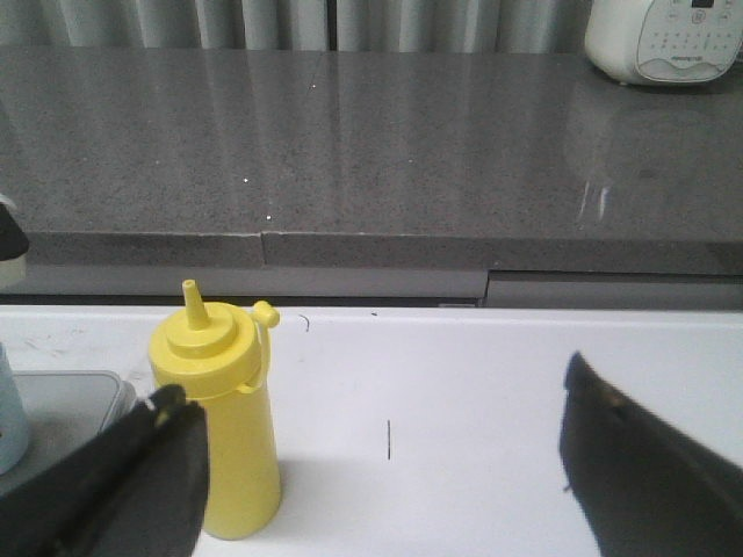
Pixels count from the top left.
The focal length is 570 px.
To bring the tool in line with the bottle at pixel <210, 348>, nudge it left.
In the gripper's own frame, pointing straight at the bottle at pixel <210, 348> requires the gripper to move down.
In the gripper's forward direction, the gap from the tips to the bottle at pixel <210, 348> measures 17.2 cm.
